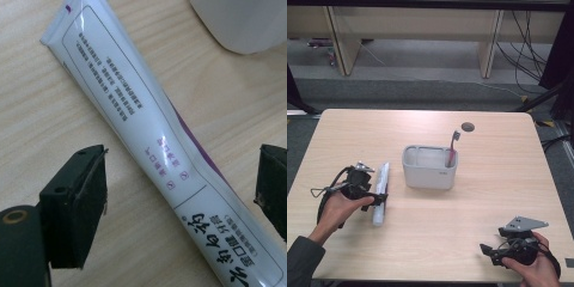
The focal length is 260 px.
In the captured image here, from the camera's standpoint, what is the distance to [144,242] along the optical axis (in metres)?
0.125

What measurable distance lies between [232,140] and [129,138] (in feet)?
0.202

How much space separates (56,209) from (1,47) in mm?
129

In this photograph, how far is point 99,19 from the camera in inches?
5.15

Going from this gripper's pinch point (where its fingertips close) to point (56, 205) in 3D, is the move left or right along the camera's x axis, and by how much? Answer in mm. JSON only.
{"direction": "left", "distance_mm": 39}

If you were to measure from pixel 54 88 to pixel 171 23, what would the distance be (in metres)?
0.085

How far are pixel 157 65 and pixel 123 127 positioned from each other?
5.7 centimetres

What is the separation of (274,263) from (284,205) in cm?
3.4

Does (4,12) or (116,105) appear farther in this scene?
(4,12)

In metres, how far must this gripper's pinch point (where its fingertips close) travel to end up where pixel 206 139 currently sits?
0.036

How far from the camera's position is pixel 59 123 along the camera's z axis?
14.2 centimetres

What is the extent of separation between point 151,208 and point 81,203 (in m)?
0.062

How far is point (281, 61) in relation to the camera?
161 mm

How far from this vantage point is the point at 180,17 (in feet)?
0.552

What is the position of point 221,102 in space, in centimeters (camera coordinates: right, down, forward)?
(4.6, -2.4, 15.0)

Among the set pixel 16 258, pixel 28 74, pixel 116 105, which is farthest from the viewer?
pixel 28 74

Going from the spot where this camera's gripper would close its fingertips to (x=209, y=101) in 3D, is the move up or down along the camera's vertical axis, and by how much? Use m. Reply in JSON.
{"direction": "up", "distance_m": 0.032}

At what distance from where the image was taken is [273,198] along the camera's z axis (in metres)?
0.085

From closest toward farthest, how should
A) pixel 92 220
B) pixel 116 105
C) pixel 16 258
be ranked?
pixel 16 258 < pixel 92 220 < pixel 116 105

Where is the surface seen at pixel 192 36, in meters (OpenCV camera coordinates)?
(0.032, -0.069, 0.164)

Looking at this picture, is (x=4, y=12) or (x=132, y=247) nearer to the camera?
(x=132, y=247)

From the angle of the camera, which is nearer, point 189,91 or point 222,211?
point 222,211

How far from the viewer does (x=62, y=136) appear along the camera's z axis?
0.140 meters

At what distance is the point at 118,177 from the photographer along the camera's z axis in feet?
0.442

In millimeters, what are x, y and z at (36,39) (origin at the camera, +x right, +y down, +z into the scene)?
(-63, -62, 158)

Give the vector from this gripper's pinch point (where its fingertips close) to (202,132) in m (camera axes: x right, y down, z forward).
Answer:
(0.016, -0.014, 0.031)

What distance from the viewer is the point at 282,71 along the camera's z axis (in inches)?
6.25
